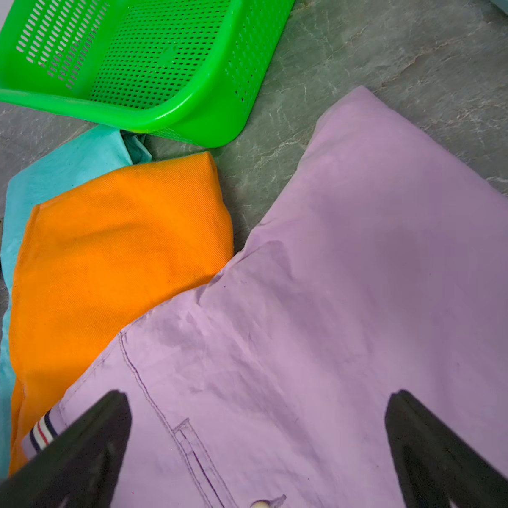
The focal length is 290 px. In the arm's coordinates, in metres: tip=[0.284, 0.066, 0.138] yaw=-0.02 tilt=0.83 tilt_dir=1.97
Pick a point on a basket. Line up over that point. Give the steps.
Basket: pixel (158, 67)
Going straight down, the gripper lands at: (317, 376)
Gap right in the image ≈ -0.190 m
Gap up in the image ≈ 0.326 m
Image right, in the arm's axes = (cos(yaw), sin(yaw)) = (cos(-0.02), sin(-0.02)) = (1.000, -0.020)
Image up, in the arm's axes = (-sin(yaw), cos(yaw)) = (0.020, 1.000)
Move = gap right × image right + gap up × image up = -0.190 × (1.000, -0.020) + 0.326 × (0.020, 1.000) = (-0.183, 0.330) m
Target = tip + move = (0.284, 0.066) + (-0.183, 0.330) = (0.101, 0.396) m
Length of the move = √((-0.183)² + 0.330²) = 0.377 m
Already lined up (within 0.02 m)? 0.377 ≥ 0.02, so no
